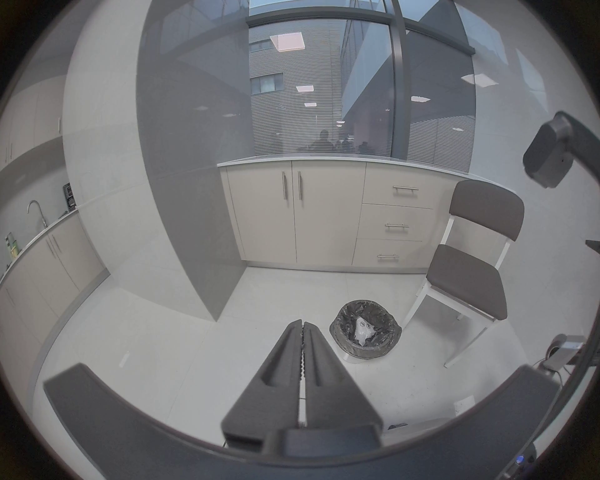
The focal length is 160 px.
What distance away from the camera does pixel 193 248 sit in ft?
2.19

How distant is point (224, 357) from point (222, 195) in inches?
35.01

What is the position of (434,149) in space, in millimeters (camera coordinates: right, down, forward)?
(1143, -774, 1005)

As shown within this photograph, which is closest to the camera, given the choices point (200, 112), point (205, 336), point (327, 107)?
point (200, 112)

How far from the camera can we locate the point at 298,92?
99.1 centimetres

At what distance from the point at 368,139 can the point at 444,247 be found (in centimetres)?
99.8

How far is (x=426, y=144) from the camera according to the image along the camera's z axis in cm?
100.4

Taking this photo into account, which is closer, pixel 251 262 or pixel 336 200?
pixel 336 200

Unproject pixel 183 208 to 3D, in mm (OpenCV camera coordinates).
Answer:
(-499, -138, 591)

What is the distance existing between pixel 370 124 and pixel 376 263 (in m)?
1.09

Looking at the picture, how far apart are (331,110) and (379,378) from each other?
1.74m

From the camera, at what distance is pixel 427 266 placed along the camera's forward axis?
989mm

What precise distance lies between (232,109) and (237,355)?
1.45 m

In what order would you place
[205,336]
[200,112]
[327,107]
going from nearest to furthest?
[200,112] → [205,336] → [327,107]

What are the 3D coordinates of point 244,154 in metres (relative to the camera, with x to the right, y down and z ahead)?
(-0.417, -0.640, 1.082)

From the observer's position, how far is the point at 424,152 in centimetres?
104.3

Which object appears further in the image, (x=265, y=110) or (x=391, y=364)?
(x=265, y=110)

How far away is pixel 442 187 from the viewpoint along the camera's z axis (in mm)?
695

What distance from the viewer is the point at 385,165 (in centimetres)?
70.8

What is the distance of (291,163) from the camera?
2.530 feet

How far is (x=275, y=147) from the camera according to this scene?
4.088 feet

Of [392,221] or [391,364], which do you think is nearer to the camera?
[391,364]

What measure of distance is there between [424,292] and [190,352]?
117.4cm
